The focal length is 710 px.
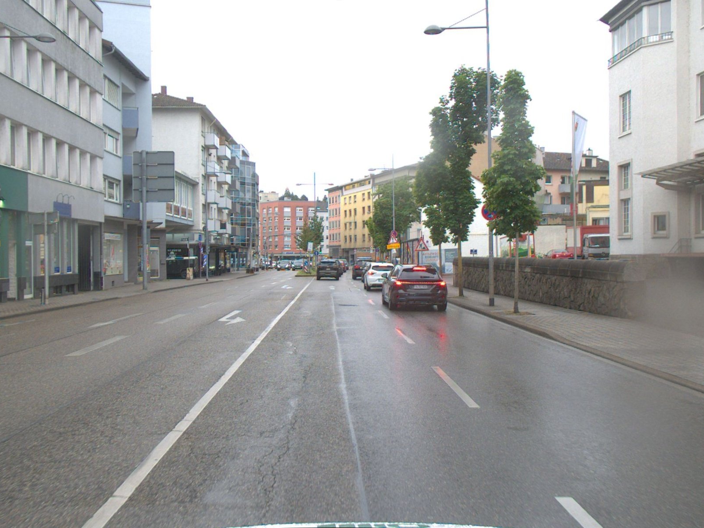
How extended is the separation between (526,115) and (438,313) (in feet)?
20.4

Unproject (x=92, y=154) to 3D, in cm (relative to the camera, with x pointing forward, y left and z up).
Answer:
(3722, 1372, 552)

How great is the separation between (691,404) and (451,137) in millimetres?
20473

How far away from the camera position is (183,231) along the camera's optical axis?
69.8 m

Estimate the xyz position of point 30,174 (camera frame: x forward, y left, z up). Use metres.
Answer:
(30.12, 13.77, 3.66)

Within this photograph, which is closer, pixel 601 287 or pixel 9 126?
pixel 601 287

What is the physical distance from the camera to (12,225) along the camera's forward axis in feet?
95.7

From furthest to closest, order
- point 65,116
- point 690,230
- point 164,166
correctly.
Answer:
point 164,166 > point 690,230 > point 65,116

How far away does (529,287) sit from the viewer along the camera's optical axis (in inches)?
1004

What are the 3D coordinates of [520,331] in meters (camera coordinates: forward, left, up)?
(16.65, -3.93, -1.51)

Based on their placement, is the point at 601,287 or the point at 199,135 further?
the point at 199,135

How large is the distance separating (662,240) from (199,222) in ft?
149

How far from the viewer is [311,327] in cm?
1686

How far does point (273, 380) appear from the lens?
948 centimetres

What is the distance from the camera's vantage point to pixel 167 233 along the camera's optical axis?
190 feet

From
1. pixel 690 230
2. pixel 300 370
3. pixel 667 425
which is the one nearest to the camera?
pixel 667 425

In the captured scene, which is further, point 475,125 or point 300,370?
point 475,125

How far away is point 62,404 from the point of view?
753 centimetres

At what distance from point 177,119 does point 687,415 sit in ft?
220

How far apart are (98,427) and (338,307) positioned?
1842cm

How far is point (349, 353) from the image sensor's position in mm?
12333

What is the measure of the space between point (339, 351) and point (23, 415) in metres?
6.36

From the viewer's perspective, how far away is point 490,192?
20.6 metres
